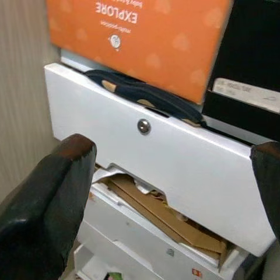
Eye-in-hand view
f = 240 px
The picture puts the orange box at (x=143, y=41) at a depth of 29.8 cm.
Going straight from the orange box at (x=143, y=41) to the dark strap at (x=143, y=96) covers 7.1 cm.
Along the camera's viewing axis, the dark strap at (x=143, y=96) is 32.5 cm out.
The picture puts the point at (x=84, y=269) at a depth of 78.0 cm.
